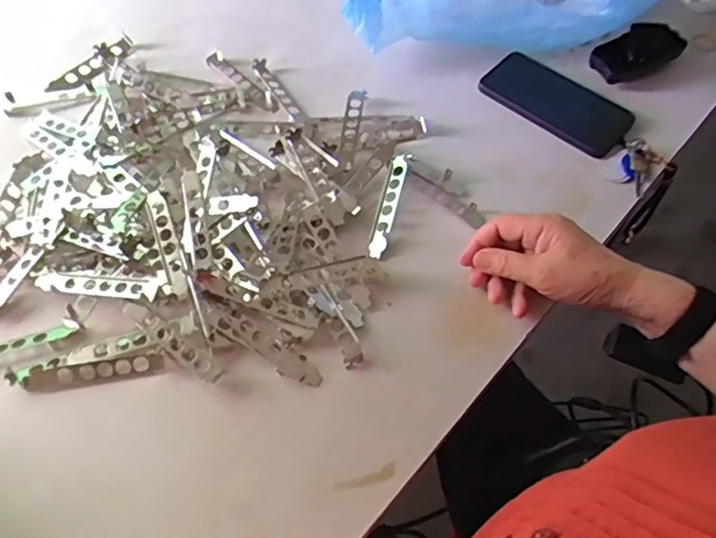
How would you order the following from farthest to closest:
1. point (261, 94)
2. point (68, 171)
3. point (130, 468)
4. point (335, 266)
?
point (261, 94) → point (68, 171) → point (335, 266) → point (130, 468)

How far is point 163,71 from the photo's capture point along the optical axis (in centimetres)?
70.3

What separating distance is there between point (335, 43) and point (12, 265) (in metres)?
0.429

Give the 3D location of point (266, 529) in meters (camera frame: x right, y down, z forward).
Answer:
(-0.070, 0.199, 0.445)

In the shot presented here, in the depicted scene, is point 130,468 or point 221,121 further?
point 221,121

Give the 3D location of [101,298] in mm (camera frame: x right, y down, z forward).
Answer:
(-235, 27, 533)

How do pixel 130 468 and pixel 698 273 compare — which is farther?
pixel 698 273

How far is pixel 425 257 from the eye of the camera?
1.850 ft

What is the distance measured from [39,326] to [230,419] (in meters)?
0.211

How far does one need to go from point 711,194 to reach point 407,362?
107.9 cm

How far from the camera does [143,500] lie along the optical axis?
1.503 ft

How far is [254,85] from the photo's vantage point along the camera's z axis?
0.676 m

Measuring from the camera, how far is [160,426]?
1.590ft

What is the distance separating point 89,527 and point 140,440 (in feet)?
0.233

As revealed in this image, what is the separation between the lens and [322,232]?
1.829 feet

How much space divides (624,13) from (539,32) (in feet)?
0.272

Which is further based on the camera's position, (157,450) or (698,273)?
(698,273)

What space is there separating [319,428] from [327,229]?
18.7 cm

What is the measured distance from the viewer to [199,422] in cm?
48.5

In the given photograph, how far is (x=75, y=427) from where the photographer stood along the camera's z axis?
0.488 m

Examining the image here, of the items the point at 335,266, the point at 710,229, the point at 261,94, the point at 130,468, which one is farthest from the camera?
the point at 710,229

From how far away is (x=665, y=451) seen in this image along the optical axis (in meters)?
0.296

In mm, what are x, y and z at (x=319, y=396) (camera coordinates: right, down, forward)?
(-33, 109, 496)
